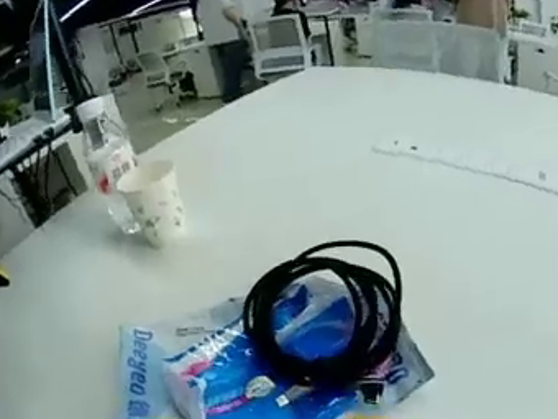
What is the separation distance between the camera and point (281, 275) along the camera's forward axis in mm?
249

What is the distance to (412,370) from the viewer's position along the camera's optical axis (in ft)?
0.605

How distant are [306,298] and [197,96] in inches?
184.40

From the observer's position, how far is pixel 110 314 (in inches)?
11.88

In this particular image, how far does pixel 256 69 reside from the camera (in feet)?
10.050

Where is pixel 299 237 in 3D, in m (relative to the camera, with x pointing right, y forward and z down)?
(0.021, 0.353, 0.028)

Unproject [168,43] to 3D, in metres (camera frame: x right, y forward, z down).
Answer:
(-1.536, 4.497, -2.483)

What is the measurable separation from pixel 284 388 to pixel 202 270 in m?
0.172

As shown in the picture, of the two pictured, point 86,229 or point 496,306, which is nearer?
point 496,306

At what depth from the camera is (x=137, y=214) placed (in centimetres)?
35.6

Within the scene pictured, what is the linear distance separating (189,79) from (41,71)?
428.6 cm

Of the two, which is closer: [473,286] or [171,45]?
[473,286]

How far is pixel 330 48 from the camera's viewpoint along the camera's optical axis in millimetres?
3592

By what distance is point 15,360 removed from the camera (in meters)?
0.264

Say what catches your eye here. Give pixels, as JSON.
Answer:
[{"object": "coiled black cable", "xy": [330, 314]}]

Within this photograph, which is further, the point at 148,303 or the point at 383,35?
the point at 383,35

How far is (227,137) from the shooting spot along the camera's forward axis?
2.142 feet

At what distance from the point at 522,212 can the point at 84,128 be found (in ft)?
1.677
